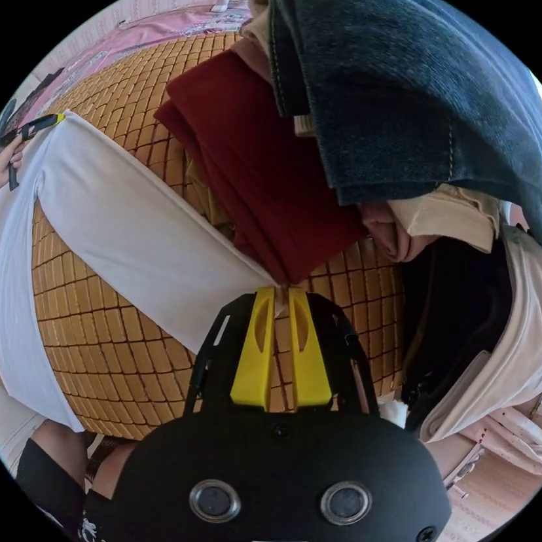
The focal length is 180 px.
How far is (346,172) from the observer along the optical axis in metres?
0.068

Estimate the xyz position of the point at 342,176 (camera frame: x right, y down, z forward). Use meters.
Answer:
(0.030, -0.041, 0.069)

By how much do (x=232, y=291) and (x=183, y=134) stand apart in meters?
0.169

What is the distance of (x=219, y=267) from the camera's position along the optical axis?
17.6cm

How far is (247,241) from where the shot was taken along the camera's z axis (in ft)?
0.465

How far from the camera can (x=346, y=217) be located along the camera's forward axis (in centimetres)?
15.1

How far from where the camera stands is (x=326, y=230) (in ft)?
0.491

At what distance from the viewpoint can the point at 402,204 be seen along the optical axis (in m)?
0.090

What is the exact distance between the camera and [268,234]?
0.451 feet

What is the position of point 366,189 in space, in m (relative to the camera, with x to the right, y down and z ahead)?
(0.049, -0.043, 0.084)

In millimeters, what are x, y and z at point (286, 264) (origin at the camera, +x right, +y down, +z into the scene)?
(12, -5, 150)

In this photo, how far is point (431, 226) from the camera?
0.299 feet

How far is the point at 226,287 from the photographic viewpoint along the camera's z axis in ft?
0.591
